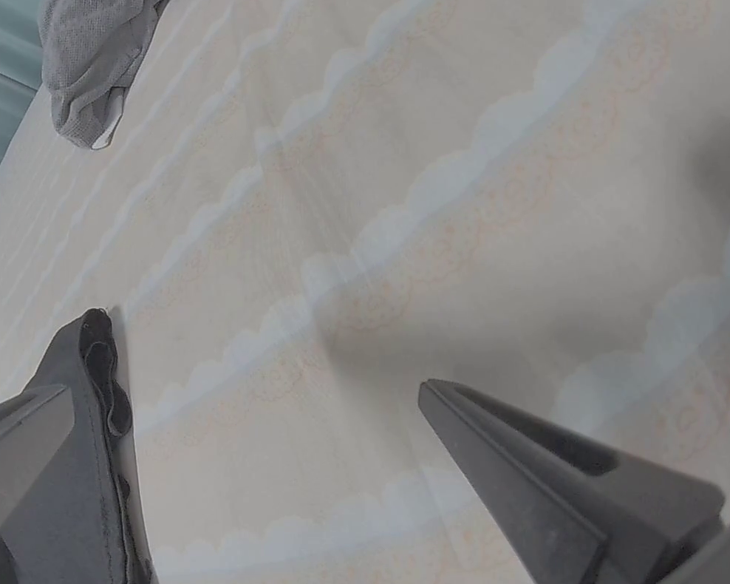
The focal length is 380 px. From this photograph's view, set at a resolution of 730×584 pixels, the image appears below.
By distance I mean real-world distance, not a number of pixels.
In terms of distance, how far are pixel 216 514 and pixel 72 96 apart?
37.2cm

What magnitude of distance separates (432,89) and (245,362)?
0.132 metres

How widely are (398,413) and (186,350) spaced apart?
11.3 centimetres

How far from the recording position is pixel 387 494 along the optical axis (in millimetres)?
119

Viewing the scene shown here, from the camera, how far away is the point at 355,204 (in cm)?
14.3

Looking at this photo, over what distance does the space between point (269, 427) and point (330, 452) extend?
0.029 m

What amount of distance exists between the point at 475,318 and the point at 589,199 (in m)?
0.046

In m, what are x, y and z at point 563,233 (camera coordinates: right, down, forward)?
(0.056, -0.014, 0.107)

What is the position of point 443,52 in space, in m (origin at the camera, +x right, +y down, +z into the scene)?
(0.035, -0.087, 0.131)

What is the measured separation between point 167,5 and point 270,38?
0.251 m

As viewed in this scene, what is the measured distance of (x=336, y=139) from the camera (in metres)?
0.152

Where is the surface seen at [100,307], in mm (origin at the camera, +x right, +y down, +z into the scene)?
(-176, 18, 221)

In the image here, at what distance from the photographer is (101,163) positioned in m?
0.297

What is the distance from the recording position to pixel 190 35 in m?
0.248

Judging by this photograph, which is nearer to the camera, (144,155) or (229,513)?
(229,513)

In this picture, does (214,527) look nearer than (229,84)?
Yes

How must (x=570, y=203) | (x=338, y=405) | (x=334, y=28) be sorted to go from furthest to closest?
(x=334, y=28)
(x=338, y=405)
(x=570, y=203)

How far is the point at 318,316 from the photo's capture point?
14.4cm

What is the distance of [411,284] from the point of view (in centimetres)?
12.8

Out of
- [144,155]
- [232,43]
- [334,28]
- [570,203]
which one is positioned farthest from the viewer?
[144,155]

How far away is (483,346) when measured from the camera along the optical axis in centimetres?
11.4

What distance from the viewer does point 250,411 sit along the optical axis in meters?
0.153
